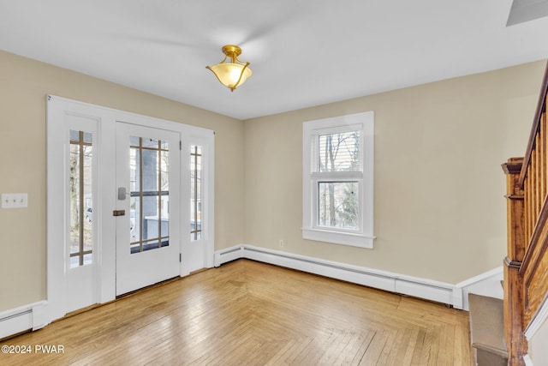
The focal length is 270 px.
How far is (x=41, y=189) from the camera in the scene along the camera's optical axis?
2.48 metres

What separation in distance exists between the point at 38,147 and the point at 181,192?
1604 millimetres

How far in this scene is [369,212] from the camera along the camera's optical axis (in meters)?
3.40

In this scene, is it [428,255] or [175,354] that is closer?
[175,354]

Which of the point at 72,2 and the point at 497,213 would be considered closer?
the point at 72,2

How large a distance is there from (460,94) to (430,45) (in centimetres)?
94

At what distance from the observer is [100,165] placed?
9.51ft

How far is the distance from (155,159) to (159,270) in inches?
56.4

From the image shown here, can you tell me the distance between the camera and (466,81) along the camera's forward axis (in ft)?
9.19

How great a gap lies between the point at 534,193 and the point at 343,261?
244 centimetres

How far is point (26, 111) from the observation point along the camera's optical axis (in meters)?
2.40

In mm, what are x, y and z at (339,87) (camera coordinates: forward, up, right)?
(3146, 1119, 764)

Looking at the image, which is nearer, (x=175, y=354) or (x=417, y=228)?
(x=175, y=354)

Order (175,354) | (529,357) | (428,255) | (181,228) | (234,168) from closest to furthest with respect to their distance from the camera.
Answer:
(529,357), (175,354), (428,255), (181,228), (234,168)

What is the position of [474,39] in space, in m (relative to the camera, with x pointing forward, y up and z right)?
(2.11, 1.12, 1.57)

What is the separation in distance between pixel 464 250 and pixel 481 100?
1.54 metres

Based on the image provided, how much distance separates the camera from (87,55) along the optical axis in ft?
7.75

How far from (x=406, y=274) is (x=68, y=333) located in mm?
3455

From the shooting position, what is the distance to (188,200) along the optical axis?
381 centimetres

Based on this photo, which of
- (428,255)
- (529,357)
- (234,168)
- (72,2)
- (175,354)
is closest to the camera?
(529,357)

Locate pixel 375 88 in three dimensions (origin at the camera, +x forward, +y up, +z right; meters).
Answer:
(3.20, 1.12, 1.20)

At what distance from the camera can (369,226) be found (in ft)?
11.1

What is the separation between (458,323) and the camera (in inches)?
101
